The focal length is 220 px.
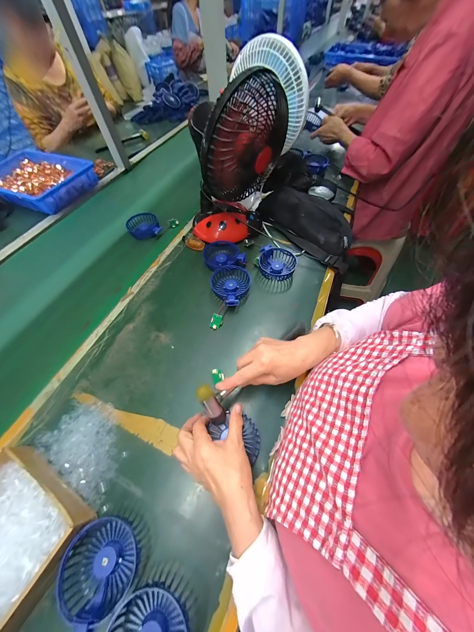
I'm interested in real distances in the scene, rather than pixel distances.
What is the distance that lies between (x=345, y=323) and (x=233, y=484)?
11.05 inches

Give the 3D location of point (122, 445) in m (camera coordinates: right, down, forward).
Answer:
(-0.187, 0.211, 0.353)

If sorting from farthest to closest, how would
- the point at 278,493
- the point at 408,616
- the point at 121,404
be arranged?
the point at 121,404 → the point at 278,493 → the point at 408,616

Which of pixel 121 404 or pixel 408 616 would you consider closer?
pixel 408 616

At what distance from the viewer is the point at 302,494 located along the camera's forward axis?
0.229 meters

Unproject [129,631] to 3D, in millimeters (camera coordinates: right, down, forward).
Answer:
(-126, 370, 254)

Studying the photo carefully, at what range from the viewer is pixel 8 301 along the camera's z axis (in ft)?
2.056

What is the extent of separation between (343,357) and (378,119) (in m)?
0.723

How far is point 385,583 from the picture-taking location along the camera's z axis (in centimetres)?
15.1

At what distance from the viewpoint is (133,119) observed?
0.994 meters

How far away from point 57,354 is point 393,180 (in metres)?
1.188

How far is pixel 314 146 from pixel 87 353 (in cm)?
98.1

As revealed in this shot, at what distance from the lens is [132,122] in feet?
3.287

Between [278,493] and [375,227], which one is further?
[375,227]

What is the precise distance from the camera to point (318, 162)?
2.258ft

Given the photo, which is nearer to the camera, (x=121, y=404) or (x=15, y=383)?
(x=121, y=404)

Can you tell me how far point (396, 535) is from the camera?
15.9cm

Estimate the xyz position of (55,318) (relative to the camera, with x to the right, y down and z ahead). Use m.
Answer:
(-0.596, 0.007, 0.711)

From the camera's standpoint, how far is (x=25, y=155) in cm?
78.8

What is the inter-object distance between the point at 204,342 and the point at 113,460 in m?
0.240

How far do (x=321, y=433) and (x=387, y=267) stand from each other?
1.027 metres

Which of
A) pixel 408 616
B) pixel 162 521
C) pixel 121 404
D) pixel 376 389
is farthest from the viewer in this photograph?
pixel 121 404

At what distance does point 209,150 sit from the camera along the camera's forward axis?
372mm
